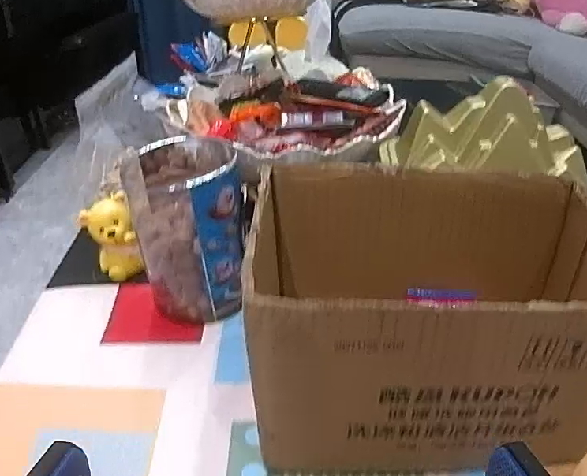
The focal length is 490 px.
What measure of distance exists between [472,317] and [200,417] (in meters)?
0.222

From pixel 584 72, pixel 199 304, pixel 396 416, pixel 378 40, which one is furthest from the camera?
pixel 378 40

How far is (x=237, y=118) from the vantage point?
0.516m

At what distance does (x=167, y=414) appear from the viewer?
34.0 cm

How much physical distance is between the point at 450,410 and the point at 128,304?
1.051ft

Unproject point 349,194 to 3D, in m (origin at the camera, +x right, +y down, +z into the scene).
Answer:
(0.039, -0.031, 0.335)

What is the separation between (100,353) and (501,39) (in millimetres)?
1840

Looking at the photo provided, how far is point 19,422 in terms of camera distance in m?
0.332

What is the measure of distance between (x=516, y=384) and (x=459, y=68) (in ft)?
5.885

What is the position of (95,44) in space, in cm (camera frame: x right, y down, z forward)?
(-83.2, -85.3, 184.2)

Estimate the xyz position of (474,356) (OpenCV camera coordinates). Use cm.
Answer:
(8.8, 5.5, 21.7)

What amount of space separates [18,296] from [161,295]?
0.924m

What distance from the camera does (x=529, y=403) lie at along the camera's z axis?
0.777 feet

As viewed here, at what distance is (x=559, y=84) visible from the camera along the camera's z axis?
4.742 feet

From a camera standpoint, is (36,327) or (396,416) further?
(36,327)

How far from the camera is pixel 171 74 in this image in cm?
250.3

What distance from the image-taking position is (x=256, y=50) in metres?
0.899

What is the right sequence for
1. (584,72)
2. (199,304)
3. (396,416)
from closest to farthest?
(396,416), (199,304), (584,72)

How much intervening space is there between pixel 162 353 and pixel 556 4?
2.366 metres

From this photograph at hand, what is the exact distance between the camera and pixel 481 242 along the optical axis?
1.141ft

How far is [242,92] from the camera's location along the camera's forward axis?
608 mm

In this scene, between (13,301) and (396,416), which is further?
(13,301)

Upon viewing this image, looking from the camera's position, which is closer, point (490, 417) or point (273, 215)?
point (490, 417)
